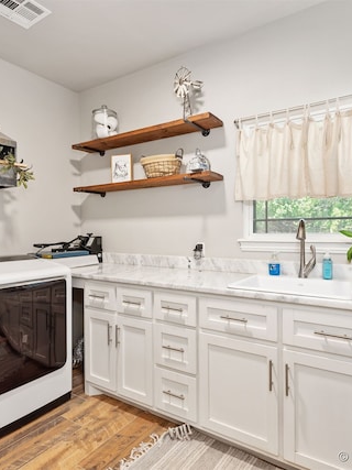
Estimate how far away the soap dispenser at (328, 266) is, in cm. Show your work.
Edge pixels: (327, 252), (327, 280)
True size ≈ 16.9 cm
Size in the image = 280 - 252 = 28 px
Focal length ≈ 320 px
Depth = focal length × true size / size in the image = 320 × 16.9 / 28 = 193.1 cm
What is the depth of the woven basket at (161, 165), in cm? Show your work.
Edge pixels: (142, 167), (181, 163)
True size ≈ 31.1 cm
Size in the image = √((181 - 142)² + (167 - 163)²) = 39 px
Depth = focal length × true size / size in the image = 320 × 31.1 / 39 = 255.2 cm
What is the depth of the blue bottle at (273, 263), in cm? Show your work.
Edge pixels: (274, 253), (274, 276)
True size ≈ 15.3 cm
Size in the image = 276 - 253 = 23 px
Depth = focal length × true size / size in the image = 320 × 15.3 / 23 = 212.9 cm
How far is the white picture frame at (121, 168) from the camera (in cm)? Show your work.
Edge pixels: (121, 154), (121, 182)
True size ≈ 25.2 cm
Size in the image = 182 - 154 = 28 px
Depth = focal length × true size / size in the image = 320 × 25.2 / 28 = 288.0 cm
